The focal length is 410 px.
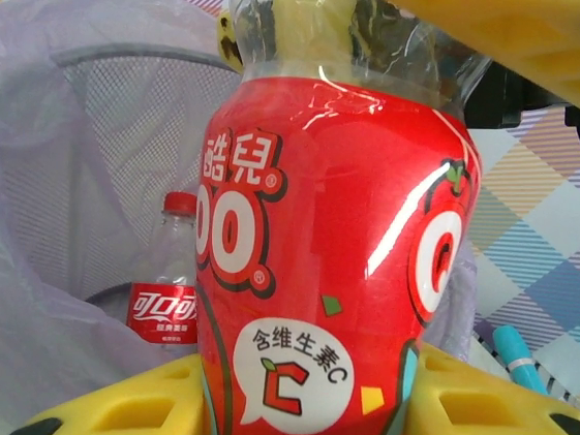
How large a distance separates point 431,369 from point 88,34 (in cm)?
24.0

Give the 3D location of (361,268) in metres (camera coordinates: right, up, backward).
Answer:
(0.012, -0.008, -0.066)

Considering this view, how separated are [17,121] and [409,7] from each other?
0.579 feet

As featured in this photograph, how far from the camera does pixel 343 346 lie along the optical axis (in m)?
0.066

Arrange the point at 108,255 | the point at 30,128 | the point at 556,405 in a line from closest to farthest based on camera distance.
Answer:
the point at 556,405 < the point at 30,128 < the point at 108,255

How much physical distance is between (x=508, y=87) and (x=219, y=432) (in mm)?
127

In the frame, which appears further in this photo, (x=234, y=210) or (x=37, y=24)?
(x=37, y=24)

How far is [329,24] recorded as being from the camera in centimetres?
7.1

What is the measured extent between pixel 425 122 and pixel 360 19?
2.1 cm

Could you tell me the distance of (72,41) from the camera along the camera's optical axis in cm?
21.5

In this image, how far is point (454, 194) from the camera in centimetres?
7.2

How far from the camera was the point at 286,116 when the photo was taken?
6.9 cm

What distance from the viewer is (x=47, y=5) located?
20.0cm

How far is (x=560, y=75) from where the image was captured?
7.0 centimetres

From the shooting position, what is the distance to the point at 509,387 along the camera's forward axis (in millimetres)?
70

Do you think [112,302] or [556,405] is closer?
[556,405]

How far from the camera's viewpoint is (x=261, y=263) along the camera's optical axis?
0.069 m

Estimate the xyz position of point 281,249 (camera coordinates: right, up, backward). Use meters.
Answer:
(-0.001, -0.005, -0.068)

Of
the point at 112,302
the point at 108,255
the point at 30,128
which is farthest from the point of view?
the point at 112,302

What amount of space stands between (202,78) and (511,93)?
0.728 ft

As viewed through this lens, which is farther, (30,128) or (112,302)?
(112,302)

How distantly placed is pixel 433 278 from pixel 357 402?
0.025 meters

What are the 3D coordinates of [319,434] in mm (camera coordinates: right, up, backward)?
(5, -36, -66)
